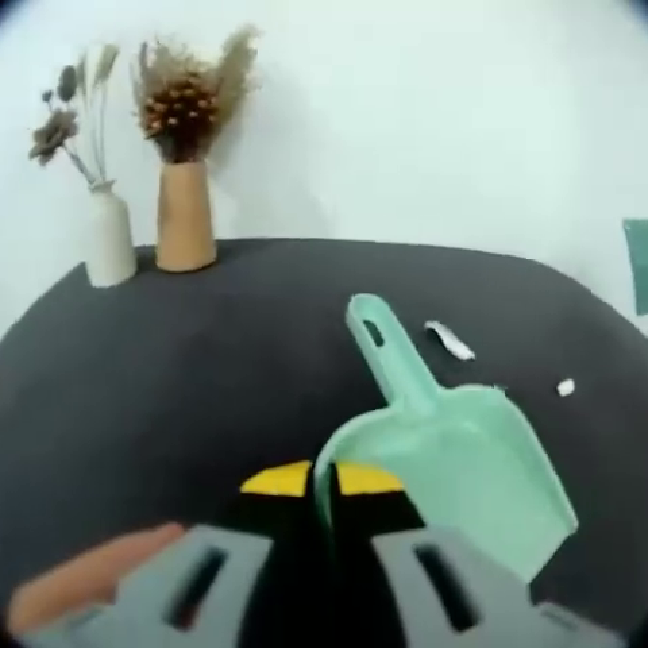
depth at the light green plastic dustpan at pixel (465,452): 12.8cm
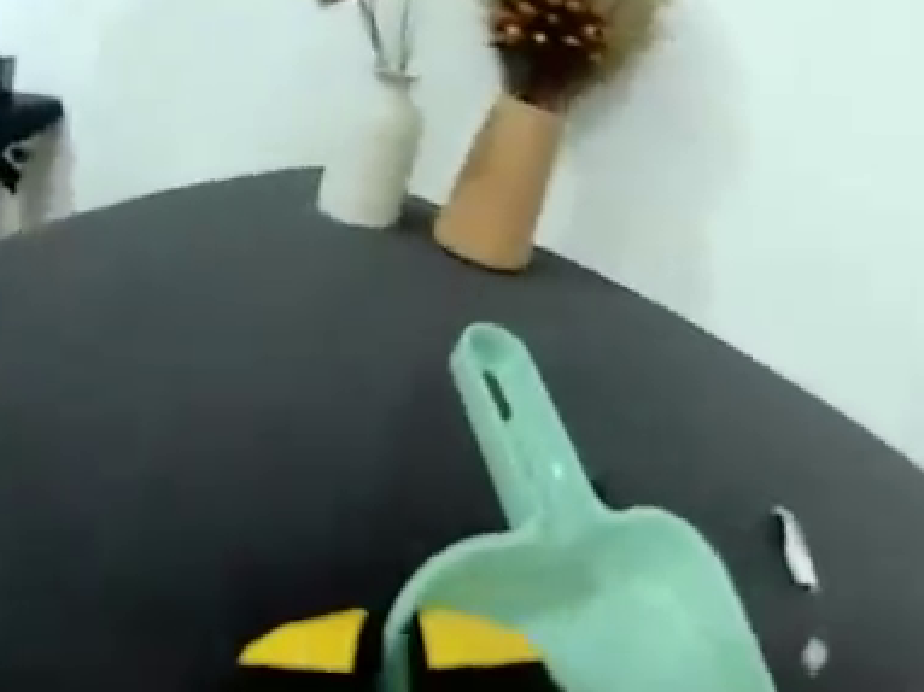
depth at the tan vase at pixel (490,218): 38.4cm
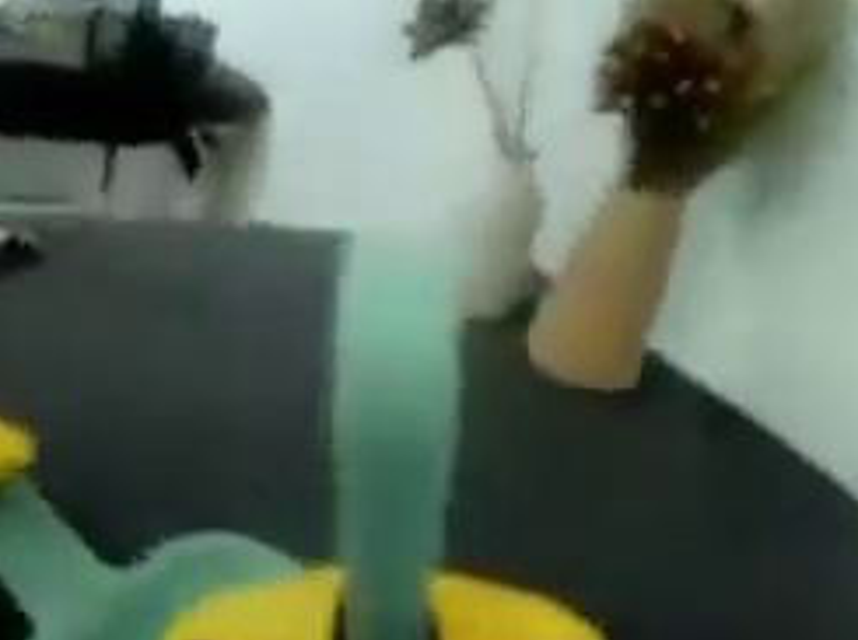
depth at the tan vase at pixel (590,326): 47.1cm
